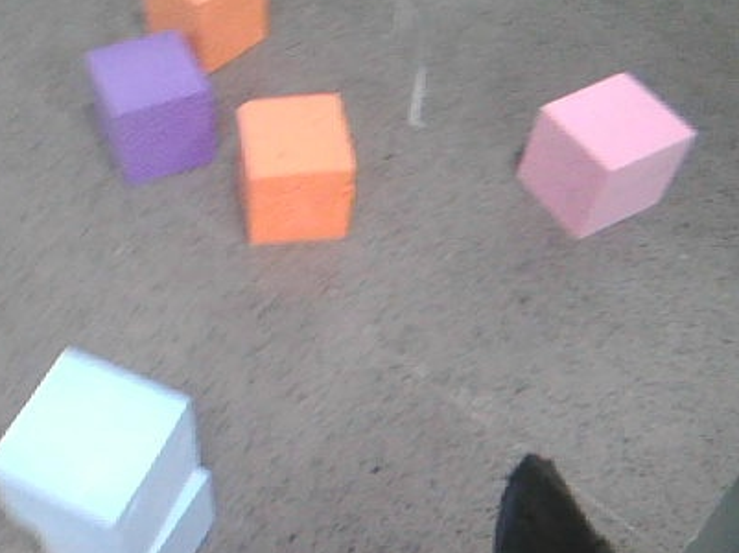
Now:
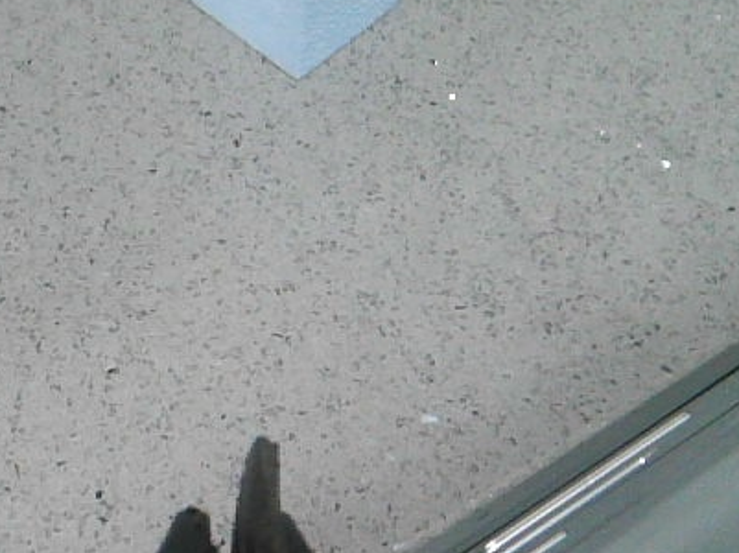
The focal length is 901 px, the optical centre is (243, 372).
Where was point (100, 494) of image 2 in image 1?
out of view
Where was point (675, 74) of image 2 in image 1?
[432, 543]
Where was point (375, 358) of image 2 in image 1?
out of view
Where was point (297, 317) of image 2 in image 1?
out of view
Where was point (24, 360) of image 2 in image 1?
out of view
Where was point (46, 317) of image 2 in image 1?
out of view
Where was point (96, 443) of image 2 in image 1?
out of view
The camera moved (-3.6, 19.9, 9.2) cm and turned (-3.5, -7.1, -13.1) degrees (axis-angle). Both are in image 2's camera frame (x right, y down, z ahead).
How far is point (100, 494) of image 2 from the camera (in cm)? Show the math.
Same point in image 1: out of view, so can't triangulate
Depth ≈ 27.2 cm
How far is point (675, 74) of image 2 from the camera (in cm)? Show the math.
Same point in image 1: (432, 543)
Lens distortion: small
With the camera's turn undone = (432, 543) rotated by (3.5, 7.1, 13.1) degrees = (509, 543)
Parallax in y = 543 - 74 = 469 px
Pixels from centre = 543 - 372 = 171 px
Depth = (focal length * move down - pixels from centre * move ahead) / parallax = (901 * 19.9 - 171 * 9.2) / 469 = (17929.9 - 1573.2) / 469 = 16356.7 / 469 = 34.9 cm
